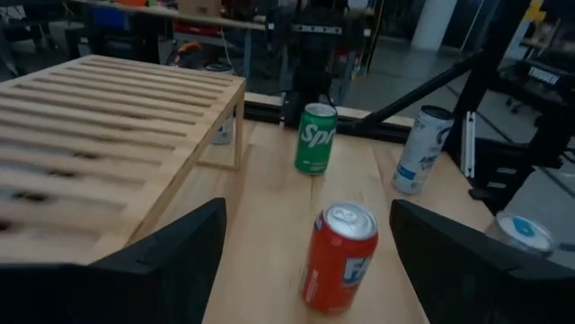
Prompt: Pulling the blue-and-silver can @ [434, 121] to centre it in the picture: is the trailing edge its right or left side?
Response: right

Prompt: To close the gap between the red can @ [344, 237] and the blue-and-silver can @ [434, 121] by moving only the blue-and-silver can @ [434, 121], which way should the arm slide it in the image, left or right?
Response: left

